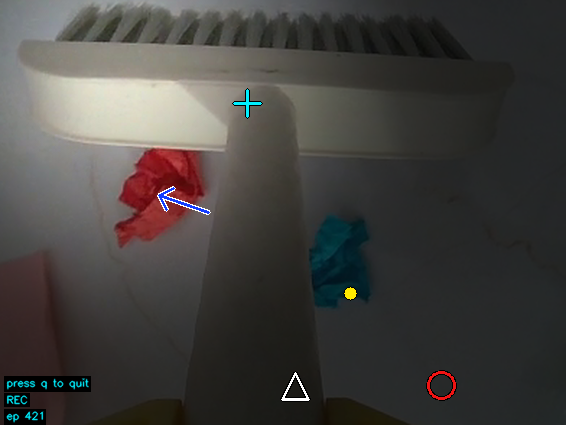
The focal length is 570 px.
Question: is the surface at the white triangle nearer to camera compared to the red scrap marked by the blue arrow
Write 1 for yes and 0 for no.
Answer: 1

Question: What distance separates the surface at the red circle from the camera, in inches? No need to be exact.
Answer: 12

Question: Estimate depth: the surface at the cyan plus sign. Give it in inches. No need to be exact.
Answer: 6

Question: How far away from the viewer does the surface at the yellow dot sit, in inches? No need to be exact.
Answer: 11

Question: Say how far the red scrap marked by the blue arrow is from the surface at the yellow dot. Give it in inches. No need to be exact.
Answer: 4

